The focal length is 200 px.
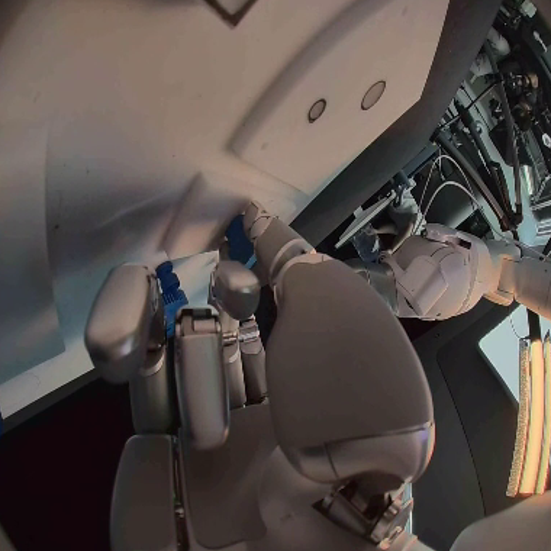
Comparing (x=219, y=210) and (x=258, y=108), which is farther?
(x=219, y=210)

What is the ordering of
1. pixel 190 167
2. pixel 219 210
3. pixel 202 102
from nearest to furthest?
pixel 202 102 < pixel 190 167 < pixel 219 210

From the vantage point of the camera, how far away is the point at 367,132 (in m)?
0.153

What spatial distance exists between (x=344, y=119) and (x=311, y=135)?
3.0 centimetres

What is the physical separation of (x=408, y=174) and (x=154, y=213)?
4.522 ft

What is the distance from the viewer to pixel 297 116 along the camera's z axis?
0.287 feet

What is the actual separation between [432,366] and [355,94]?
2.766m

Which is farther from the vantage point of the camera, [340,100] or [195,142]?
[340,100]

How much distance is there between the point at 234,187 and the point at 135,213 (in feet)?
0.182

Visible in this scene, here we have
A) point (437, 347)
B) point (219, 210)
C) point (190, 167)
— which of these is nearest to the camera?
point (190, 167)

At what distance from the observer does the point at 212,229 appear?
0.407 feet

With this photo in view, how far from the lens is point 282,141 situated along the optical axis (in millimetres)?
97

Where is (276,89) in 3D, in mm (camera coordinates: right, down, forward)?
(0, -66, 72)

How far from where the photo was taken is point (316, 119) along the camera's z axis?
98 mm

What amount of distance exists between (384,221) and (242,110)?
210.3 centimetres

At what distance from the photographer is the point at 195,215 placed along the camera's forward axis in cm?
10.0

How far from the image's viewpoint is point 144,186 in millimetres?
70

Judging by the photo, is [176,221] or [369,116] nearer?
[176,221]

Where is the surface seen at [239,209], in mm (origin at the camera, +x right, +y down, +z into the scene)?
(-24, -36, 130)

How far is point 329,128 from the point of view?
113mm

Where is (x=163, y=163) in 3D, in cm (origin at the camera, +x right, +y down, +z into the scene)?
(-4.6, -3.8, 6.9)

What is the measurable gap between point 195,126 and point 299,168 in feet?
0.281

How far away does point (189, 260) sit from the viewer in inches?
5.78
